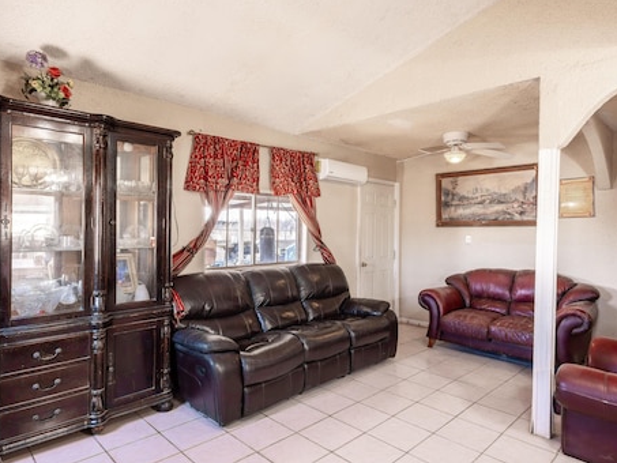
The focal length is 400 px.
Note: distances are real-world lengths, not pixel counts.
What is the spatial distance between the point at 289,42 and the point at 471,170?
3.28m

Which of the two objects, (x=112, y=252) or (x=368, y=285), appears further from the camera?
(x=368, y=285)

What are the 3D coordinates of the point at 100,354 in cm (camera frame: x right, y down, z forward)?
(-144, 86, 281)

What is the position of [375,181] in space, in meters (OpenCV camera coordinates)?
(0.98, -0.72, 5.77)

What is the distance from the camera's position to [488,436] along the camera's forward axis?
2.76 m

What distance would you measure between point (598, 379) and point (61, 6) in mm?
3973

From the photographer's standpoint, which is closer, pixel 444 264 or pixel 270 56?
pixel 270 56

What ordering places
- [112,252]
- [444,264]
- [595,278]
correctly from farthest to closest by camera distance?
[444,264]
[595,278]
[112,252]

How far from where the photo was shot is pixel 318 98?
13.2 ft

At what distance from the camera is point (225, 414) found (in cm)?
283

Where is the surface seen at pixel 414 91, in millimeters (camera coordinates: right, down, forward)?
(961, -1258, 3565)

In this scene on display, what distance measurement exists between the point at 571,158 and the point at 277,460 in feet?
15.0

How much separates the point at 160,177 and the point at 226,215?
1.10 metres

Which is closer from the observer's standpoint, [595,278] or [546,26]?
[546,26]

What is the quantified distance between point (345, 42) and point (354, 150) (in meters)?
2.26

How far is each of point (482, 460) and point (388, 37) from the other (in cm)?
319

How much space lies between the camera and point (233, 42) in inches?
122

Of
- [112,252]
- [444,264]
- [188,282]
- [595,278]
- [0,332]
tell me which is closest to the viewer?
[0,332]

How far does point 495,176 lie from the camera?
5.18m

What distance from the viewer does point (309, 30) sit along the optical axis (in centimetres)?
309

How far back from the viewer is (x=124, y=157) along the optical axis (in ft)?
10.1

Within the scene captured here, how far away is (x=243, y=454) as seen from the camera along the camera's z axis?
2565 millimetres

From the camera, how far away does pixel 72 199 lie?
2.83 metres
